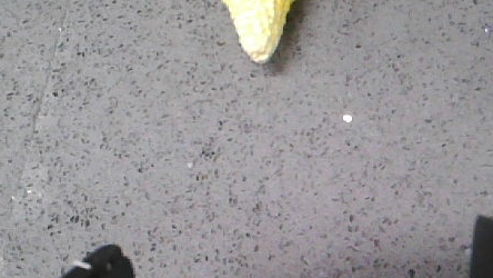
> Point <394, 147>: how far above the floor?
0.000 m
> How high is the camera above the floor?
0.234 m
